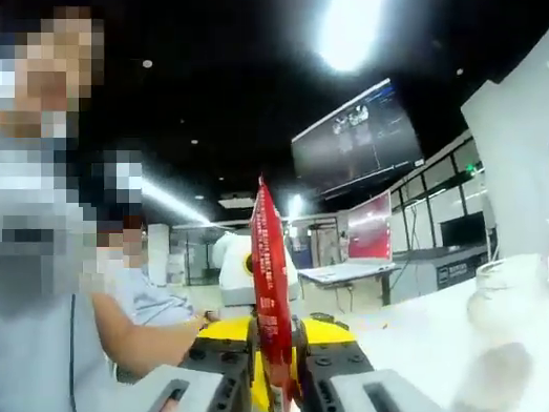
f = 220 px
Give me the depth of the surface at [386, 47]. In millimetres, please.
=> Approx. 1547mm
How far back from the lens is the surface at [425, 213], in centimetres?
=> Approx. 391cm
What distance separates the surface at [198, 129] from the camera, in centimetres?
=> Approx. 281cm
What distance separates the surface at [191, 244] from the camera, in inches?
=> Approx. 192in
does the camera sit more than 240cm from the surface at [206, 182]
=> Yes
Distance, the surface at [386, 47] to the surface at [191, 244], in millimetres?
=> Approx. 5113mm
